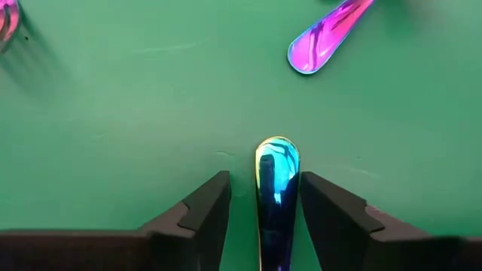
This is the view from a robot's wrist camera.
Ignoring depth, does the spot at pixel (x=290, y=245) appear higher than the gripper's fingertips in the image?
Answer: Nope.
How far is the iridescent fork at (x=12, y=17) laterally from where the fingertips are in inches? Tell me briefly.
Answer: 4.6 inches to the left, roughly.
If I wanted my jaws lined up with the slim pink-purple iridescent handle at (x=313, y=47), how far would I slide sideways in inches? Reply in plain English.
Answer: Roughly 0.9 inches to the right for the slim pink-purple iridescent handle at (x=313, y=47).
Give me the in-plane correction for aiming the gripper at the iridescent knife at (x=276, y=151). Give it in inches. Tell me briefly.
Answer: Just 0.2 inches to the right and 0.5 inches up.
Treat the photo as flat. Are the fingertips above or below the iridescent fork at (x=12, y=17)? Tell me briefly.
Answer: In the photo, the fingertips are below the iridescent fork at (x=12, y=17).
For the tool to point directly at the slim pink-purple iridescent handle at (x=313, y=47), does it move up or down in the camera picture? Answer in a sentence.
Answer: The gripper should go up.
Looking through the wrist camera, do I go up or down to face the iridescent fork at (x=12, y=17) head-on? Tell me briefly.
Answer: Up from the camera's view.
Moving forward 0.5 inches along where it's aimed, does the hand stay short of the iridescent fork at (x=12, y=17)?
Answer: Yep.
